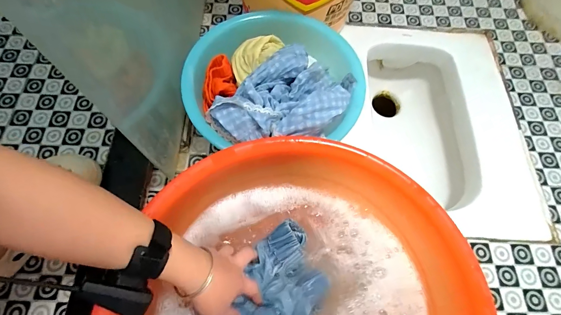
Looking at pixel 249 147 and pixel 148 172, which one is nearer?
pixel 249 147

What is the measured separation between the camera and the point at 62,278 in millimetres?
455

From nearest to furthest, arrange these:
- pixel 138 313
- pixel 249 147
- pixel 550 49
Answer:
pixel 138 313 < pixel 249 147 < pixel 550 49

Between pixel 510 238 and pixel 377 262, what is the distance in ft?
0.909

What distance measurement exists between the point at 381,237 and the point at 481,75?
0.503 meters

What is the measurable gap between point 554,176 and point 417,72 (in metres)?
0.382

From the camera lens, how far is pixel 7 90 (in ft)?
1.979

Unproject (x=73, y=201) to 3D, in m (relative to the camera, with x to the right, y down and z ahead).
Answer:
(-0.176, 0.037, 0.247)

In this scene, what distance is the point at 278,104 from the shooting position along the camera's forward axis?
0.440 metres

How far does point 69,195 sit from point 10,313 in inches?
14.00

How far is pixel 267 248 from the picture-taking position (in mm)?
460

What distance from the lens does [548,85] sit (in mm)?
672

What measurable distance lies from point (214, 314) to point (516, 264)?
0.520m

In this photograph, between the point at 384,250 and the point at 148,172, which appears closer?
the point at 384,250

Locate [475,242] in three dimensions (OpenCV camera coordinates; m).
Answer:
(0.350, 0.153, 0.524)

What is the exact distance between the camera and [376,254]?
0.458 m

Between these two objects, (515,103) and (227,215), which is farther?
(515,103)

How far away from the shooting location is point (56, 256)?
0.258 meters

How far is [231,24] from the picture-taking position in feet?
1.867

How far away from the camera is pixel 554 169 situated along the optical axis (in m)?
0.586

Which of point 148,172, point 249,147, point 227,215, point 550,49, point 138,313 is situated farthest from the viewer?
point 550,49

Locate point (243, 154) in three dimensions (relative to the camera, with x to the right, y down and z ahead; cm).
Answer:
(-5.3, -0.5, 41.8)

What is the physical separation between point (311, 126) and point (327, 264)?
216mm
